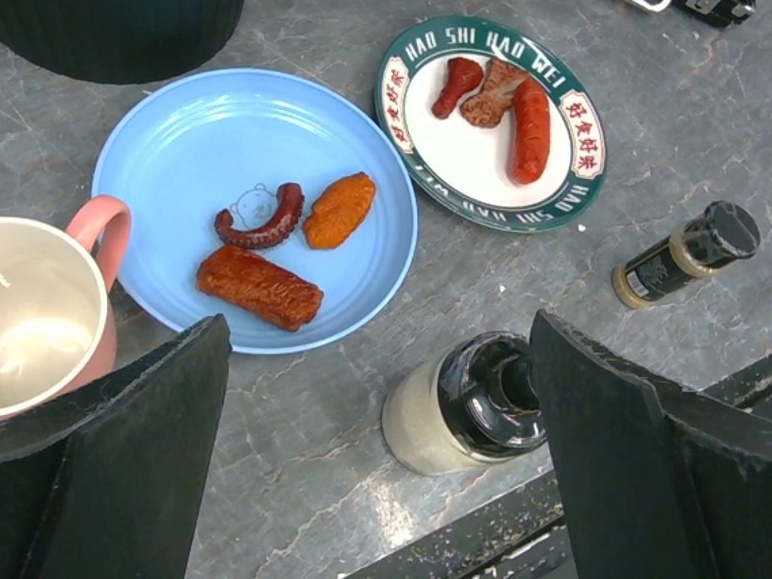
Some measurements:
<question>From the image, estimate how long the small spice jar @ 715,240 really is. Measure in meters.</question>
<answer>0.109 m</answer>
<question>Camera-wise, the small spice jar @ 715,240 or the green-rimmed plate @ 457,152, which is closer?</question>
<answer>the small spice jar</answer>
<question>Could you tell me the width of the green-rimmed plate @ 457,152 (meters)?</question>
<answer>0.197 m</answer>
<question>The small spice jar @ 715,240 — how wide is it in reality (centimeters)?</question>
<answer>3.6 cm</answer>
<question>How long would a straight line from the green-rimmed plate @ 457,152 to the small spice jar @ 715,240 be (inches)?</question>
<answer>7.5 in</answer>
